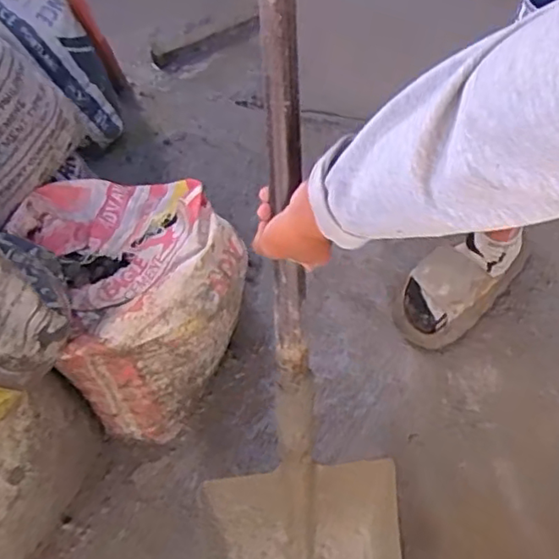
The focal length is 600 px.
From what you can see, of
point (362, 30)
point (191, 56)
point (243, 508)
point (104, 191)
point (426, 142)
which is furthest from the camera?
point (362, 30)

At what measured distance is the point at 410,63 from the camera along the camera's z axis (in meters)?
2.20

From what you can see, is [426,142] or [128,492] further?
[128,492]

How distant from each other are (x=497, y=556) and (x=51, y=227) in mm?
760

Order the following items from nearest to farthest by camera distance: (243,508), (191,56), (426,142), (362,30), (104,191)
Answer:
(426,142), (243,508), (104,191), (191,56), (362,30)

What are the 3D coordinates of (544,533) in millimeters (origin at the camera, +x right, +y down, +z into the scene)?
(357, 335, 817)

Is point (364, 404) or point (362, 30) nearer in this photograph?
point (364, 404)

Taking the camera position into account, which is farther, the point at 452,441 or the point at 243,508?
the point at 452,441

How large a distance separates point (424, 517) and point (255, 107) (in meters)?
0.94

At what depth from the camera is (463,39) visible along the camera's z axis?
219.1cm

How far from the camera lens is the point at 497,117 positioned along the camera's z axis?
25.5 centimetres

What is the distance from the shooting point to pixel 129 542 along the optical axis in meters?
0.89

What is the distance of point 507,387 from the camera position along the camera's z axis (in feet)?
3.05

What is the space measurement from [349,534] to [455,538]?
0.536 ft

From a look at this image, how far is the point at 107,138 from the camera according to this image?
128.5 cm

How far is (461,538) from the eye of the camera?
821mm

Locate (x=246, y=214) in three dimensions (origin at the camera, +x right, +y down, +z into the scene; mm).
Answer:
(-61, -133, 1196)

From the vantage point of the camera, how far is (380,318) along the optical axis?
1.03m

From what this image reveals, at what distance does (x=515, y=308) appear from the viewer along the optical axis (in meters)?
1.01

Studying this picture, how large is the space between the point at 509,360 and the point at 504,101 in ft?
2.58

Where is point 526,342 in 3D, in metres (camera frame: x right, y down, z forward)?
(0.407, 0.100, 0.970)

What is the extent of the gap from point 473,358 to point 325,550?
1.257ft

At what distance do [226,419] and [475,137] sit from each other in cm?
74.4
